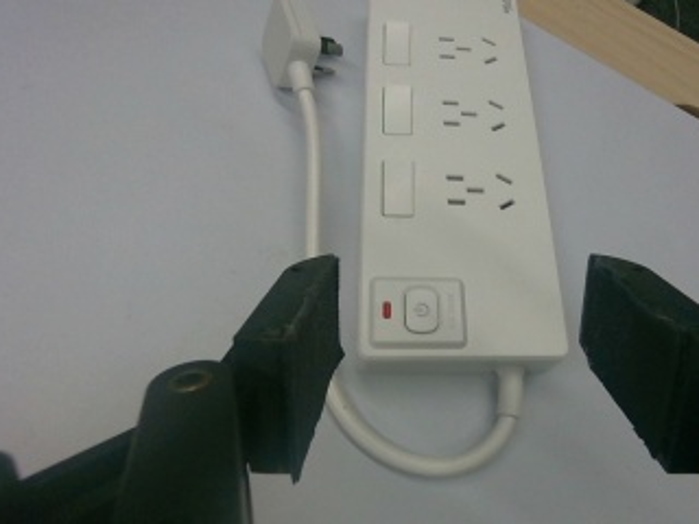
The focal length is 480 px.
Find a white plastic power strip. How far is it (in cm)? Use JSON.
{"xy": [459, 164], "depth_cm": 22.1}
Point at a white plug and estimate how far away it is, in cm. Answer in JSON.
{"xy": [289, 42], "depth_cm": 23.1}
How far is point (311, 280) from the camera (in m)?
0.09
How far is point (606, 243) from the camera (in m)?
0.24
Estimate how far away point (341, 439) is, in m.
0.19
